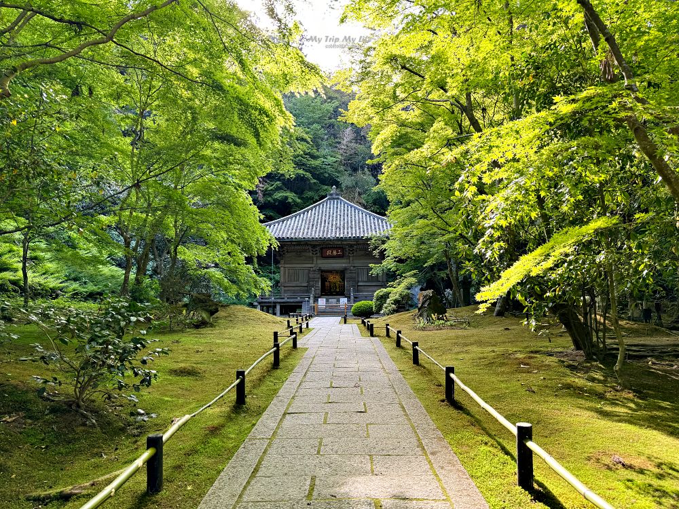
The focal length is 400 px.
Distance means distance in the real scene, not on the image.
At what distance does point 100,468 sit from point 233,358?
4898 millimetres

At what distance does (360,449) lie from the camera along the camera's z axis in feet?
12.8

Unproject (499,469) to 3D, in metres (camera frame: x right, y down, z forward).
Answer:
(1.36, 1.84, 3.45)

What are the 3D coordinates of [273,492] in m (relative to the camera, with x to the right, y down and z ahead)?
(-0.50, 1.83, 3.11)

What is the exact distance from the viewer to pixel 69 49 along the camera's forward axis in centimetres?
611

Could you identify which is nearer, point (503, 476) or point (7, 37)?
point (503, 476)

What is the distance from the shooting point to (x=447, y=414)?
4.96 meters

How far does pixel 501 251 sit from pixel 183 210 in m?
6.08

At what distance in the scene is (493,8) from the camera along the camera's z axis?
237 inches

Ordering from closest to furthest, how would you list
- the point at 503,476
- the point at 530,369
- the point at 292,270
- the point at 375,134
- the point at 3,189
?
the point at 503,476, the point at 3,189, the point at 530,369, the point at 375,134, the point at 292,270

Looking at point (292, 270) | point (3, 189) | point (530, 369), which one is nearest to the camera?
point (3, 189)

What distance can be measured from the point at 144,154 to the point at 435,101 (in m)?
6.59

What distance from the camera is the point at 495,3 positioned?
581cm

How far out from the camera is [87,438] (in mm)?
4207

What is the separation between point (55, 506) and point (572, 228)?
547 cm

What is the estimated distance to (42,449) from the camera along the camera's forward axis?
152 inches

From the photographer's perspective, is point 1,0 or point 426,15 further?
point 426,15

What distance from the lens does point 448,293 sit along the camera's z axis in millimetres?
23969

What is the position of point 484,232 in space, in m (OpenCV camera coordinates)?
(2.21, -0.34, 6.17)

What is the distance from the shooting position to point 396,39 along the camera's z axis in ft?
26.9

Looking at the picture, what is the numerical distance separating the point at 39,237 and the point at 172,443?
282 inches

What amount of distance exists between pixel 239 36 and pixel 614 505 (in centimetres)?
742
